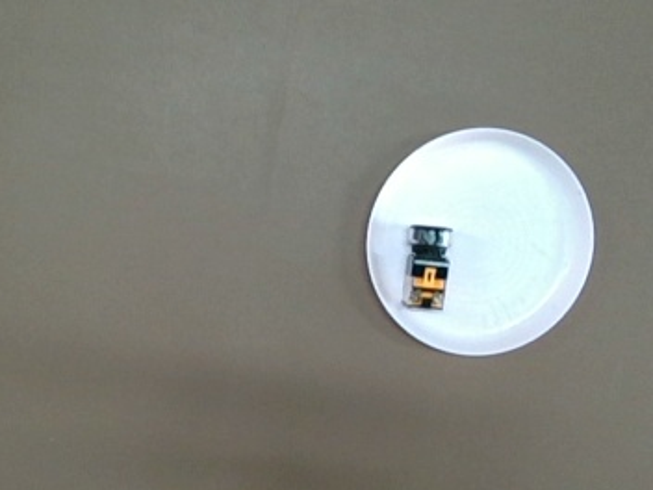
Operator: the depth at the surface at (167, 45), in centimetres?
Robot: ~59.5cm
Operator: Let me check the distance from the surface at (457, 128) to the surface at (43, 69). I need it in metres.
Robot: ~0.344m
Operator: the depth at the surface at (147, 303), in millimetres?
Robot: ~605mm
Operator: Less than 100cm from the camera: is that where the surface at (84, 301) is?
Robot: yes
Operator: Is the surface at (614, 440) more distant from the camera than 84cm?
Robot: no
